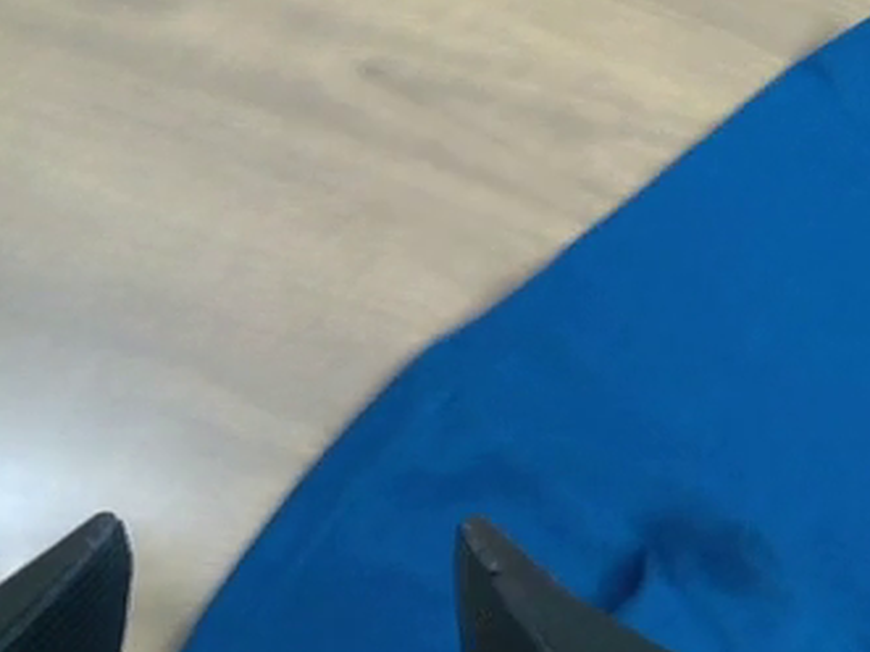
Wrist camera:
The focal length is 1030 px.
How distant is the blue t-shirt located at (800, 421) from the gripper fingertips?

around 22.4 centimetres

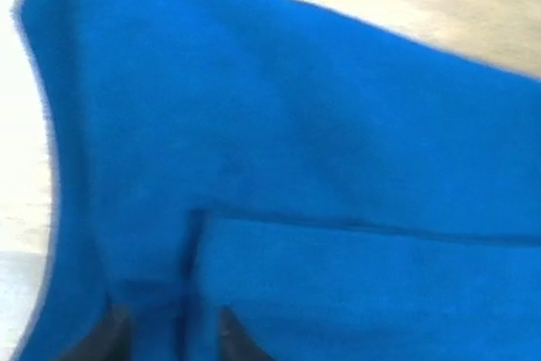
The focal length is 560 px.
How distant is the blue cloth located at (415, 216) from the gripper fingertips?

around 8.3 centimetres

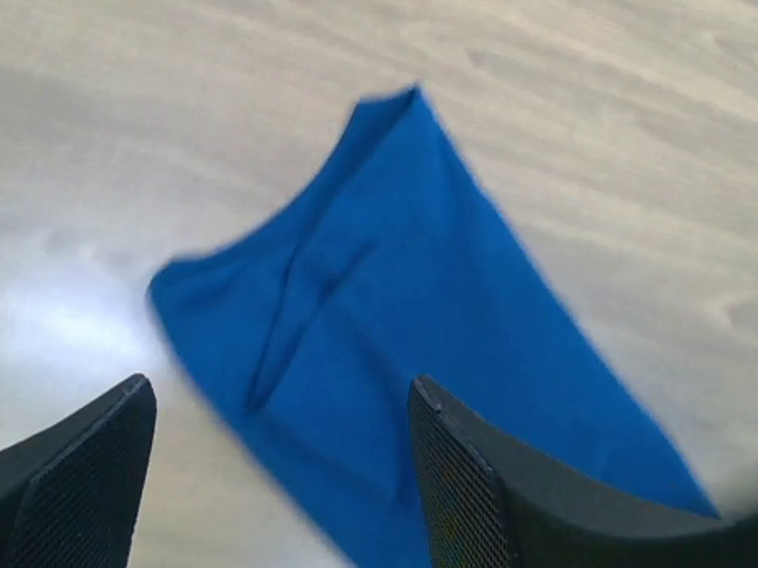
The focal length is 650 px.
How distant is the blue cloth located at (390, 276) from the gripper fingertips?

around 19.8 centimetres

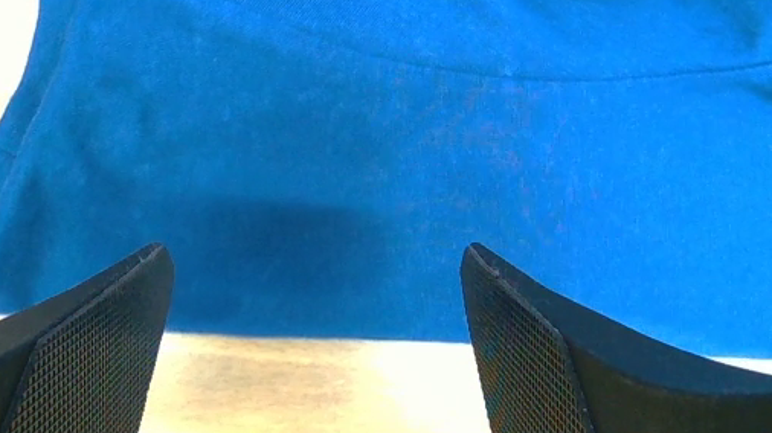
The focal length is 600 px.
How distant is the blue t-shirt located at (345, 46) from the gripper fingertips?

around 6.3 centimetres

